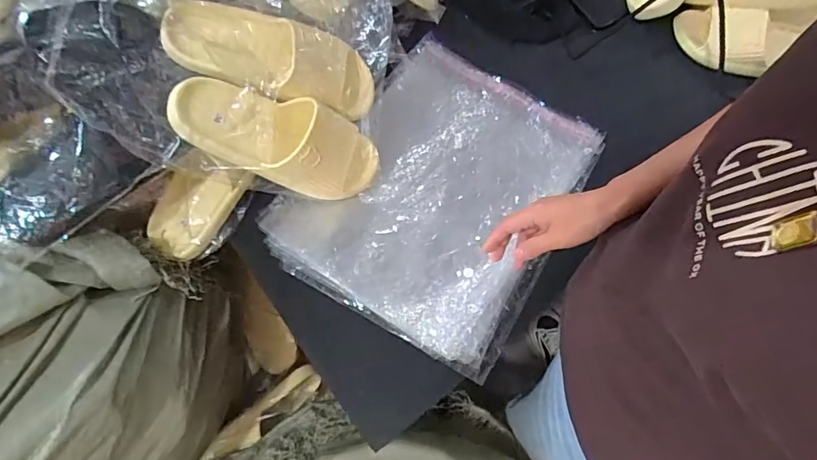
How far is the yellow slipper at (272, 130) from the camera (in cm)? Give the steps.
Edge pixels: (171, 91), (375, 174)
Real size parallel to the image plane: about 26.5 cm
Size in pixels = sqrt((375 - 171)^2 + (174 - 91)^2) = 220 px
Focal length: about 470 px
Distance = focal length * real size / size in pixels = 470 * 26.5 / 220 = 56.6 cm
